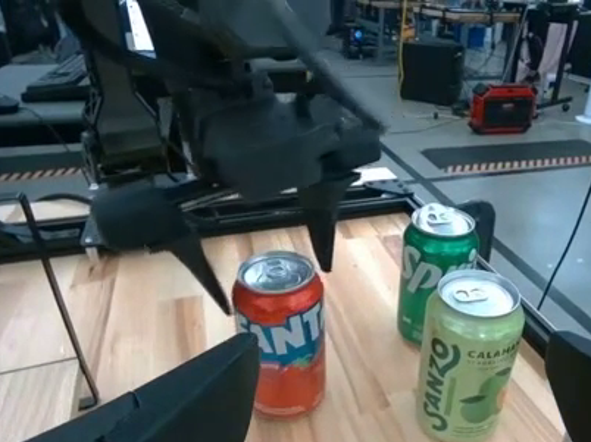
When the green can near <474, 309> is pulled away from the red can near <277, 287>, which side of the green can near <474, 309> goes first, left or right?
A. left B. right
B
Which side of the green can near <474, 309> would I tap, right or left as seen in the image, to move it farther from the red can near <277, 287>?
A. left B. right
A
